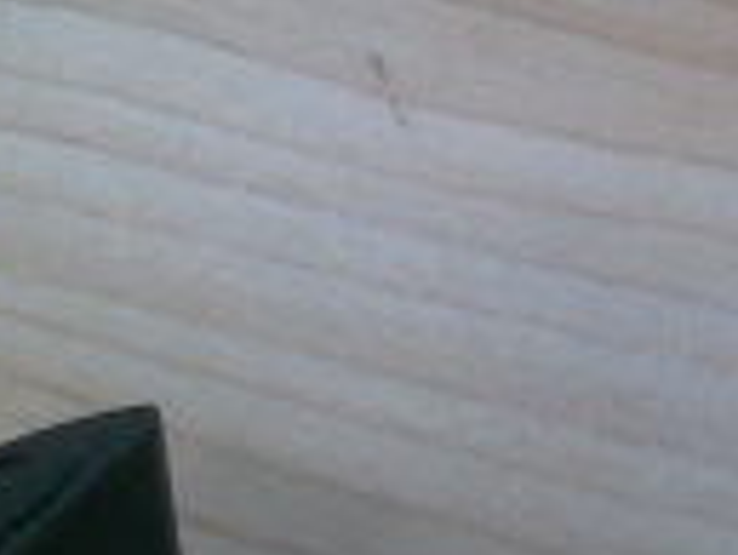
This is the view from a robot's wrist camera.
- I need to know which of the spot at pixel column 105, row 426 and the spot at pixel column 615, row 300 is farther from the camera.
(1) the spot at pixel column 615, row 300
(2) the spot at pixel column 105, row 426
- 1
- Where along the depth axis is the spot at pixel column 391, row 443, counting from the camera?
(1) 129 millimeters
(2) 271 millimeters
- 1
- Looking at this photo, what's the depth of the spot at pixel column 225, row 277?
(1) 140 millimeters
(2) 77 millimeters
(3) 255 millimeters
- 1
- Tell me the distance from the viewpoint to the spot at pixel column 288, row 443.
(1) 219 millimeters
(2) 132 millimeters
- 2
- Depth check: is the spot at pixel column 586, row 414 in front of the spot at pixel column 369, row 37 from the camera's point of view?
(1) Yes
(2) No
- 1
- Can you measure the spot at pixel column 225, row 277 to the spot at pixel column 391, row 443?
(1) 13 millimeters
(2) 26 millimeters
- 2
